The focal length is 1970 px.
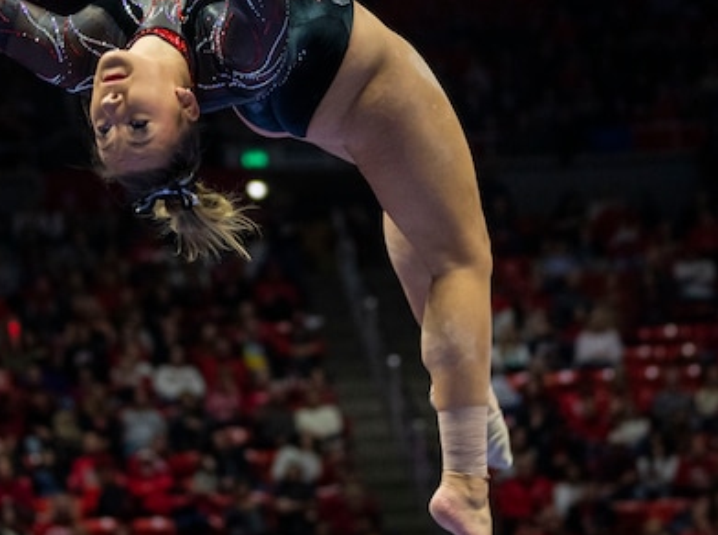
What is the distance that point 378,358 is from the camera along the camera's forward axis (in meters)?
18.2

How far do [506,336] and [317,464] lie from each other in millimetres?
2391

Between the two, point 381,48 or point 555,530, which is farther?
point 555,530

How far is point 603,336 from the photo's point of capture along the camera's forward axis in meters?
16.7

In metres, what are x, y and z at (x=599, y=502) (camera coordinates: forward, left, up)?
(14.63, -1.77, -1.74)

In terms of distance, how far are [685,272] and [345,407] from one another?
3356 millimetres

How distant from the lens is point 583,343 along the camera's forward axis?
16671 mm

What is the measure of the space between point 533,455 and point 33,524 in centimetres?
385

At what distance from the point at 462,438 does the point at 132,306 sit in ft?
38.5

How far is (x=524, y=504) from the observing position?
14.8 m

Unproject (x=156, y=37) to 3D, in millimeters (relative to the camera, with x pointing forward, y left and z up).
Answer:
(5165, 531, 604)

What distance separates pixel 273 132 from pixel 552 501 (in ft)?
31.3

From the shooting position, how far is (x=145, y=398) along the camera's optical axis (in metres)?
15.2

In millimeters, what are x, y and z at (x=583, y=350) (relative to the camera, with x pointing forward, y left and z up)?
(16655, -1878, -700)

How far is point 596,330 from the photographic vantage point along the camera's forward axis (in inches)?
658

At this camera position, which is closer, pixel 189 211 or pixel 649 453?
pixel 189 211

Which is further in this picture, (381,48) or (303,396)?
(303,396)

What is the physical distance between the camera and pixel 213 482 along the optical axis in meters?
14.5

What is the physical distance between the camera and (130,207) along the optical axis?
539cm

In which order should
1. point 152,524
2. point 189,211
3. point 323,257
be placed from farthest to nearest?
1. point 323,257
2. point 152,524
3. point 189,211

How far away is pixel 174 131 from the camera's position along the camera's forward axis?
4981 millimetres

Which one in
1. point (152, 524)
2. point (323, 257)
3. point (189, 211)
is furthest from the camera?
point (323, 257)

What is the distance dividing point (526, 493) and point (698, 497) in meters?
1.28
